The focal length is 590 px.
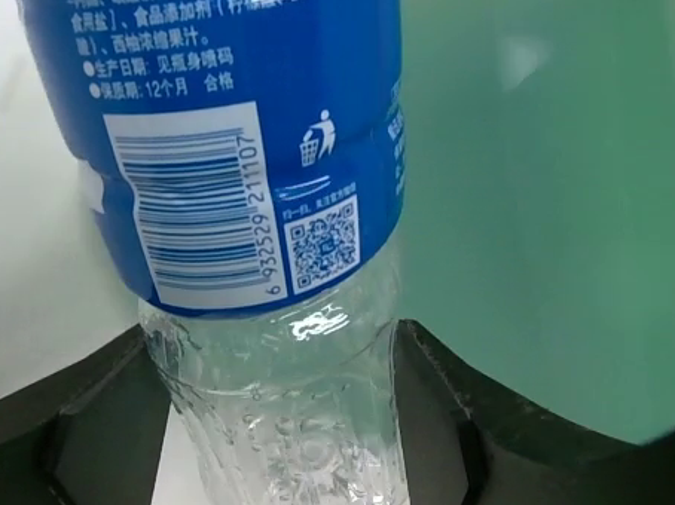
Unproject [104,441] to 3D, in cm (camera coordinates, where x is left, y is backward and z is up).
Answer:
(3.9, -9.5, -3.2)

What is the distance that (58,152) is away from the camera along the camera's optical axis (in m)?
0.300

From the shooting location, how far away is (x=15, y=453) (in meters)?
0.066

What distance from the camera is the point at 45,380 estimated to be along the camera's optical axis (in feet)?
0.316

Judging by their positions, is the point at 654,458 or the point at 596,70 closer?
the point at 654,458

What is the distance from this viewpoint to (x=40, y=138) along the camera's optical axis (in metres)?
0.293

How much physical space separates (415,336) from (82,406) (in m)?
0.070

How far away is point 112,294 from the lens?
0.321 meters

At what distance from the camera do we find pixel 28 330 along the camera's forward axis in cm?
28.7

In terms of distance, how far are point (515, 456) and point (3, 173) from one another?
291mm

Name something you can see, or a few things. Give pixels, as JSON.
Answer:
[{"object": "clear plastic bottle", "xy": [286, 481]}]

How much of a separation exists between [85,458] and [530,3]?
534 millimetres

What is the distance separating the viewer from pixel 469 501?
79 mm

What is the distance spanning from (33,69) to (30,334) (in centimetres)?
13.6

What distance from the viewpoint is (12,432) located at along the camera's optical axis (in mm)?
73

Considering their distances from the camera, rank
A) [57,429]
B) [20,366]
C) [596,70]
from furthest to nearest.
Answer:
[596,70]
[20,366]
[57,429]

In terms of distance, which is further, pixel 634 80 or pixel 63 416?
pixel 634 80

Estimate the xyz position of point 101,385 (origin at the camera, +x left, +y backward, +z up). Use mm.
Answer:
(39, -94, -22)
